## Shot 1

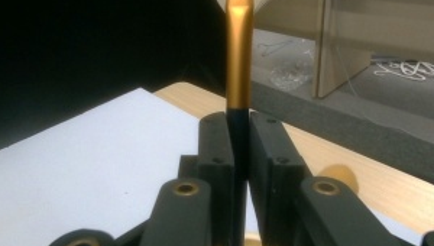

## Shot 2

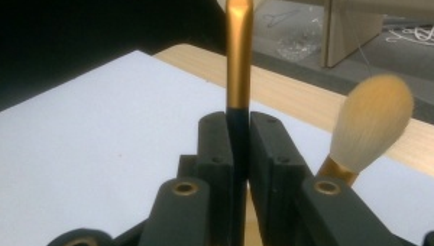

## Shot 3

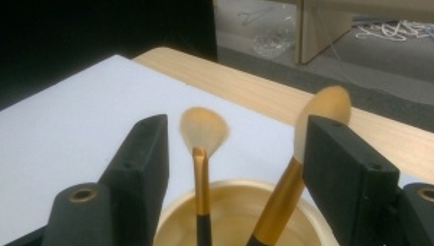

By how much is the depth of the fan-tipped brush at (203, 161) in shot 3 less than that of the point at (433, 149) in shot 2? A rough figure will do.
157 mm

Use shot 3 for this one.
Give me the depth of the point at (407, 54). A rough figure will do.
approximately 1929 mm

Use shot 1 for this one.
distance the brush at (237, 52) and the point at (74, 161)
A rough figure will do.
approximately 417 mm

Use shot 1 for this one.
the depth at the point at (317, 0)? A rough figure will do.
approximately 1649 mm

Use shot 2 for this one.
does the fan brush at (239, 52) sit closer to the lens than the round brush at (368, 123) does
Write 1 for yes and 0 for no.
1

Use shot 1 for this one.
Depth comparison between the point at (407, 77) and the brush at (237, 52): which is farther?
the point at (407, 77)

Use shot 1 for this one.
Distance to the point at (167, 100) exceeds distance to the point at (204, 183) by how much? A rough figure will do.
approximately 534 mm

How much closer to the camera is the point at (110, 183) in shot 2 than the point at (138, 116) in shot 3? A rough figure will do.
110 mm

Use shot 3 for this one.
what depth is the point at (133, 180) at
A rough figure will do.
approximately 72 mm

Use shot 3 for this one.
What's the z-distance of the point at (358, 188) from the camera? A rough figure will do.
approximately 73 mm

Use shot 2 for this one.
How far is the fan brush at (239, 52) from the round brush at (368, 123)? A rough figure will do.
approximately 56 mm

